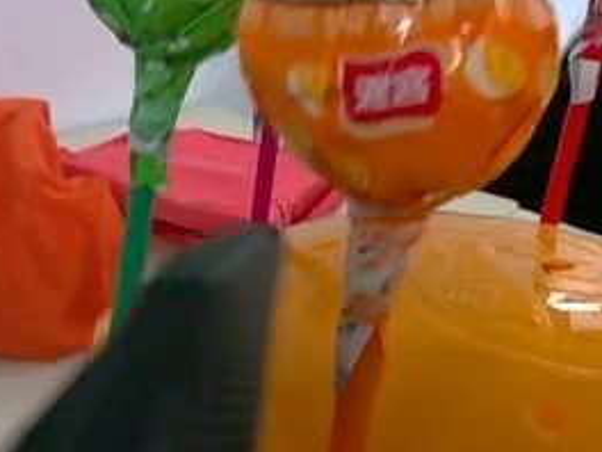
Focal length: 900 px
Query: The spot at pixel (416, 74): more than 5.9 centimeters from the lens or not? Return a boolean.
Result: True
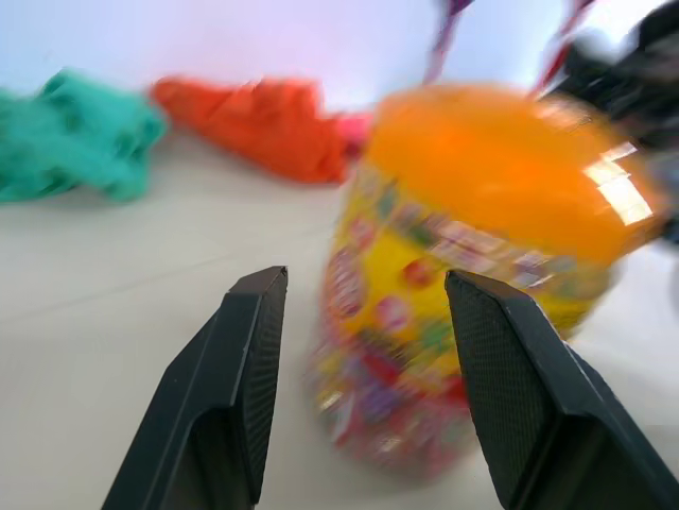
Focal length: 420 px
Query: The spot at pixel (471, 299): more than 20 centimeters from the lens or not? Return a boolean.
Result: False
